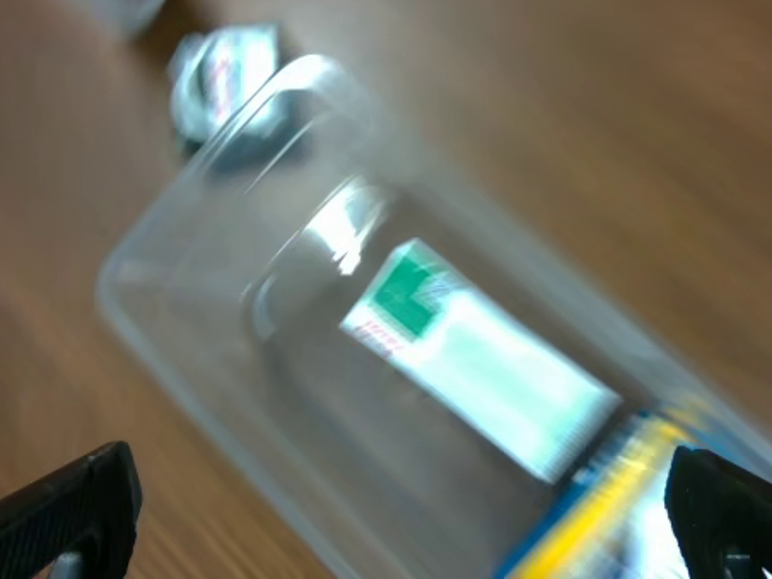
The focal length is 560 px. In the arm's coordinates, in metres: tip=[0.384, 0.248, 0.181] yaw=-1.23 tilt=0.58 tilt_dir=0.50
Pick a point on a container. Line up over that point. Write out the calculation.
Container: pixel (309, 217)
Where the gripper would land: (454, 394)
Offset right in the image ≈ -0.084 m
Offset up in the image ≈ 0.093 m
Image right, in the arm's axes = (cos(yaw), sin(yaw)) = (cos(-1.23), sin(-1.23)) = (0.334, -0.942)
Image up, in the arm's axes = (-sin(yaw), cos(yaw)) = (0.942, 0.334)
Move = offset right × image right + offset up × image up = -0.084 × (0.334, -0.942) + 0.093 × (0.942, 0.334) = (0.060, 0.110) m
New position = tip + move = (0.384, 0.248) + (0.060, 0.110) = (0.444, 0.358) m
Distance to move = √(0.060² + 0.110²) = 0.125 m
Lined up already (within 0.02 m)? 0.125 ≥ 0.02, so no
